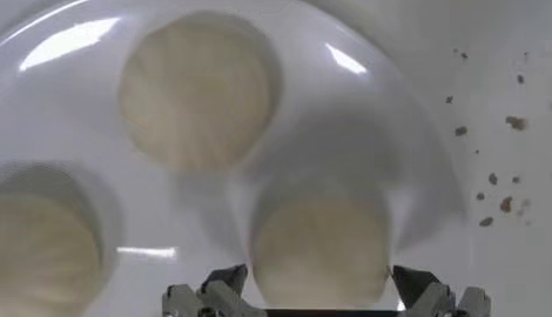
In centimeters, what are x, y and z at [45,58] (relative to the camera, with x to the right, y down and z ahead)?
(-12.1, -5.2, 21.6)

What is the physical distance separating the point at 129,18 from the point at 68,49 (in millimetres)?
36

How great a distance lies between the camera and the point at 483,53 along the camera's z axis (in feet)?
0.809

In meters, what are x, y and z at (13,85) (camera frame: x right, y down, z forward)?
(-0.137, -0.038, 0.216)

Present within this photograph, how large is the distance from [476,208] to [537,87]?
0.090 meters

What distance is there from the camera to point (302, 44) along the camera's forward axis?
22.3 centimetres

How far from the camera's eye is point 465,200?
245 mm

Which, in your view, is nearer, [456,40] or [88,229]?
[88,229]

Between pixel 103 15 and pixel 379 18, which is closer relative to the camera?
pixel 103 15

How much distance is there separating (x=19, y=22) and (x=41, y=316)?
0.163 meters

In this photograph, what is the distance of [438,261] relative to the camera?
0.765ft

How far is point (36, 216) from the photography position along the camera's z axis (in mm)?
205

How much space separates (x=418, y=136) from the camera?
0.226 metres

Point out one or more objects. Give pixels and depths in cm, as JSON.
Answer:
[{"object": "plate", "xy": [394, 94], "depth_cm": 22.4}]

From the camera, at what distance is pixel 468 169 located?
24.5cm

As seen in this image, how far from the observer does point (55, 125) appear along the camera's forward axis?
0.224 meters
